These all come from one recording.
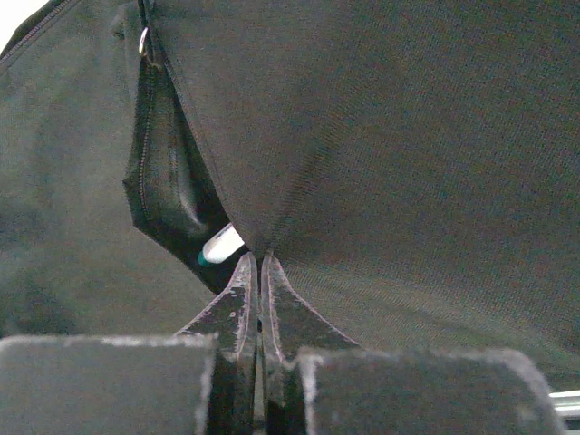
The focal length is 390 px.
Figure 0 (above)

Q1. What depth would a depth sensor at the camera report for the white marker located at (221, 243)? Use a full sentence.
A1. The white marker located at (221, 243) lies at roughly 0.209 meters from the camera.

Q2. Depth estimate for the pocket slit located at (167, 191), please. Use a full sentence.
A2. The distance between the lens and the pocket slit located at (167, 191) is 0.208 meters.

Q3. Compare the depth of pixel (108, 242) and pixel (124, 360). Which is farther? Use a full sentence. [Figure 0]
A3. Looking at pixel (108, 242) and pixel (124, 360), the one further back is pixel (108, 242).

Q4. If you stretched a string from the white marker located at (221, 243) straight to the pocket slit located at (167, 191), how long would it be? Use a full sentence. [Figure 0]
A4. The straight-line distance between the white marker located at (221, 243) and the pocket slit located at (167, 191) is 0.041 meters.

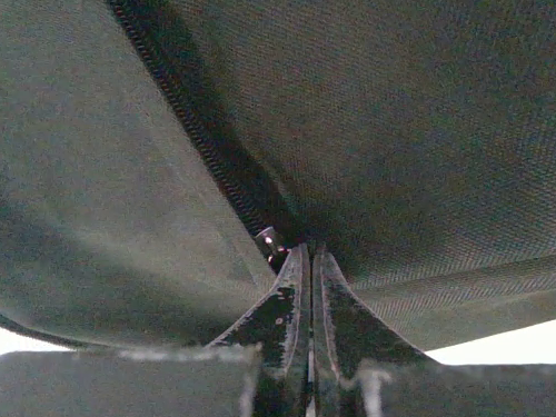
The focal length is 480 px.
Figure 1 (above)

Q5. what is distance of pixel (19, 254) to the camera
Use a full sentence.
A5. The distance from the camera to pixel (19, 254) comes out to 0.235 meters.

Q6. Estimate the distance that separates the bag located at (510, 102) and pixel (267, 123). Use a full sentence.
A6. In the real scene, the bag located at (510, 102) and pixel (267, 123) are separated by 0.069 meters, point to point.

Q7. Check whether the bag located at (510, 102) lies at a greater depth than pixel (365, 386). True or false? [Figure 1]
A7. true

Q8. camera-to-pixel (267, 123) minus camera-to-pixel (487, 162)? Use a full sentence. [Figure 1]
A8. Pixel (267, 123) is farther from the camera than pixel (487, 162) by 0.025 meters.

